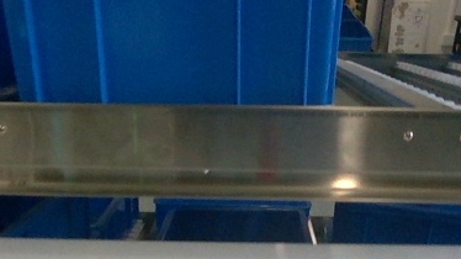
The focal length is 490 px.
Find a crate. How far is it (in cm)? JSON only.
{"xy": [150, 19], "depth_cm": 45.3}
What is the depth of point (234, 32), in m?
0.455
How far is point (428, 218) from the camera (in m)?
0.767
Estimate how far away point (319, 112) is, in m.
0.475
